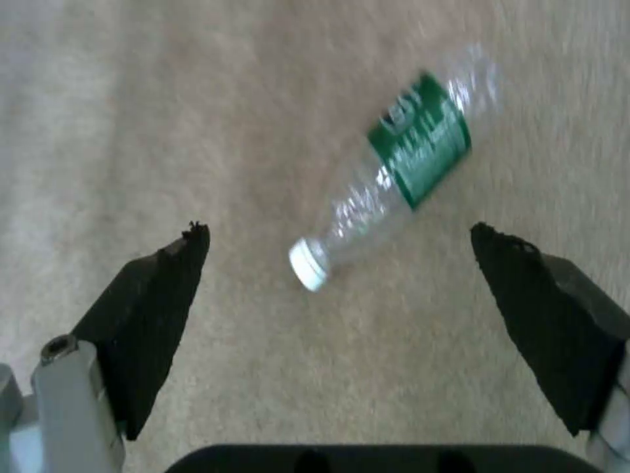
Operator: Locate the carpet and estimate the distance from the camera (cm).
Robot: (165, 98), 35.0 cm
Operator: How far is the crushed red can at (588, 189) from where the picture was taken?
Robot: I can't tell, because I don't see any crushed red can.
